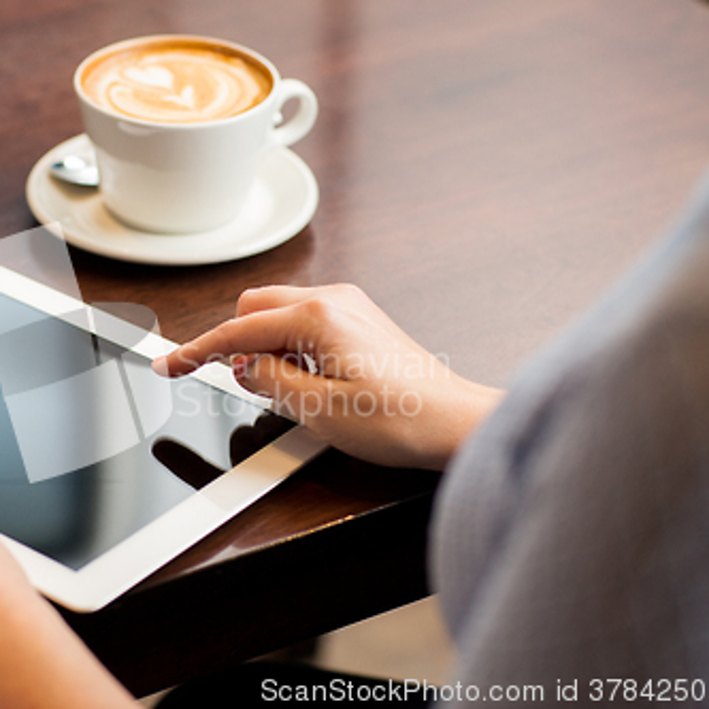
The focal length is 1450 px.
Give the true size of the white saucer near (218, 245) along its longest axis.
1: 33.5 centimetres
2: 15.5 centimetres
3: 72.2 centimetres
2: 15.5 centimetres
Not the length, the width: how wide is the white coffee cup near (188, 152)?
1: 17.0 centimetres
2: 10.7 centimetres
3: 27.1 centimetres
2: 10.7 centimetres
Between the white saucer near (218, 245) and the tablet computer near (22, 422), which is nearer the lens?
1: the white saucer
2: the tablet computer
2: the tablet computer
